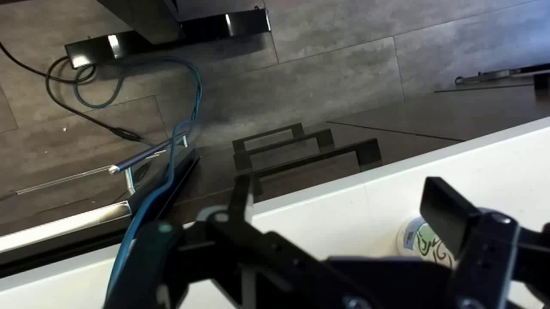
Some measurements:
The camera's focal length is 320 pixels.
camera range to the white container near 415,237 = 333 millimetres
